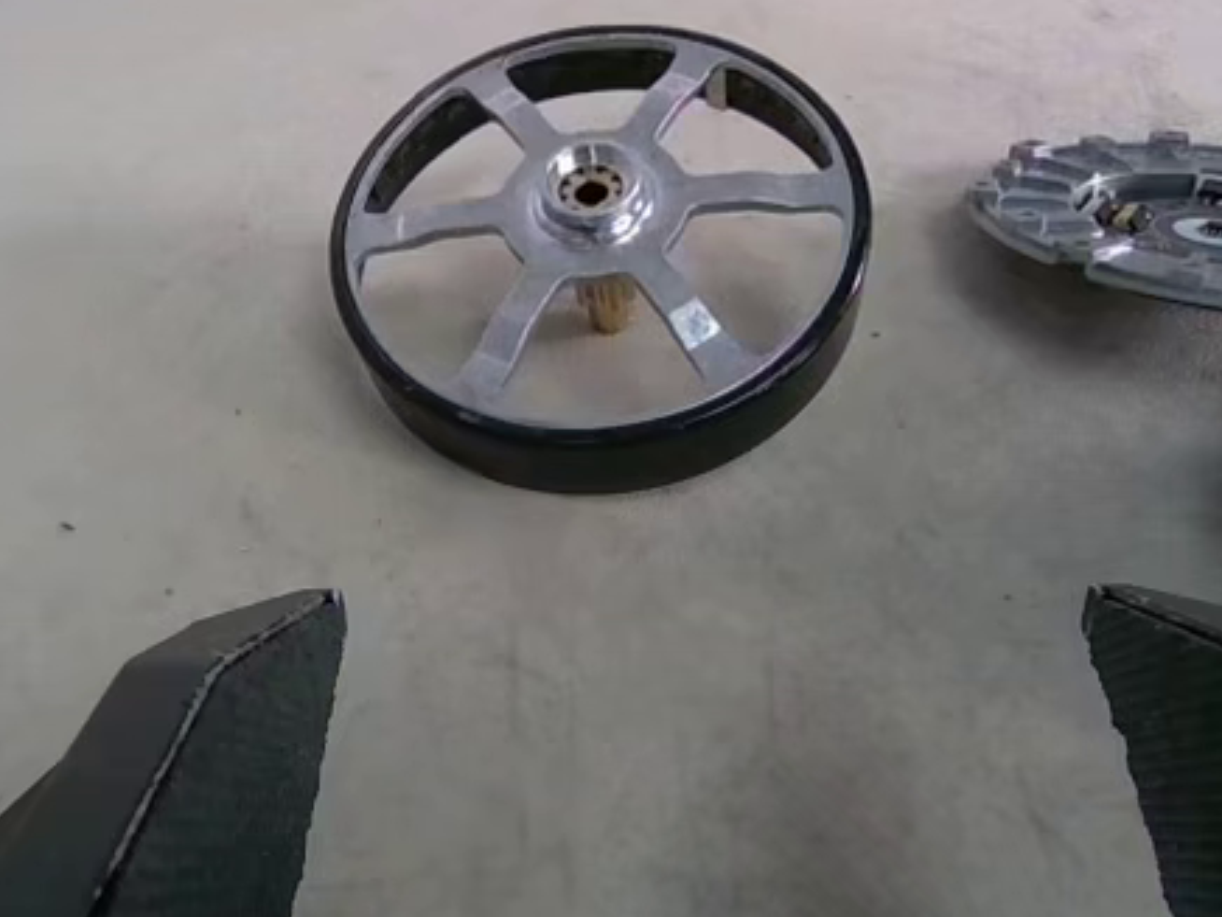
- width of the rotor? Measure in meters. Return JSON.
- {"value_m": 0.074}
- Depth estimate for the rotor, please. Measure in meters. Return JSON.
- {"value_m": 0.147}
